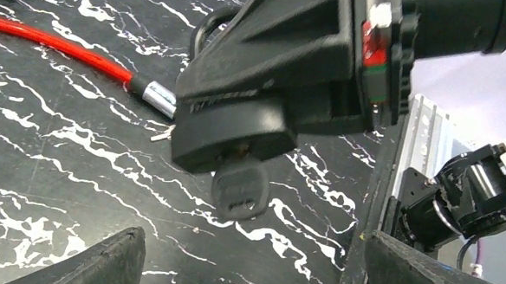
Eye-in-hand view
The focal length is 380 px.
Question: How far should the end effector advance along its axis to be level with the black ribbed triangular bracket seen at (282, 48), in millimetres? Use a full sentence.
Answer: The axial distance from the jaws to the black ribbed triangular bracket seen at (282, 48) is 61 millimetres.

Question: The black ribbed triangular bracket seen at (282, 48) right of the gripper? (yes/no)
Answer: yes

